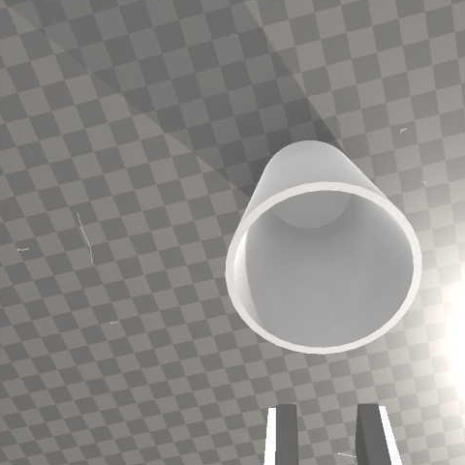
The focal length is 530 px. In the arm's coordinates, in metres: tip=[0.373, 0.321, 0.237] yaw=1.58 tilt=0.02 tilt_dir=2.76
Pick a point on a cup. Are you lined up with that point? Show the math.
Cup: pixel (321, 254)
Where the gripper would land: (300, 199)
Offset right in the image: about 0.010 m
Offset up in the image: about -0.018 m
Image right, in the arm's axes = (cos(yaw), sin(yaw)) = (cos(1.58), sin(1.58)) = (-0.009, 1.000)
Image up, in the arm's axes = (-sin(yaw), cos(yaw)) = (-1.000, -0.009)
Move = offset right * image right + offset up * image up = 0.010 * (-0.009, 1.000) + (-0.018) * (-1.000, -0.009) = (0.018, 0.010) m
Goal = tip + move = (0.373, 0.321) + (0.018, 0.010) = (0.391, 0.331) m
Length of the move = sqrt(0.018^2 + 0.010^2) = 0.021 m
Lined up (within 0.02 m)? 0.021 >= 0.02, so no
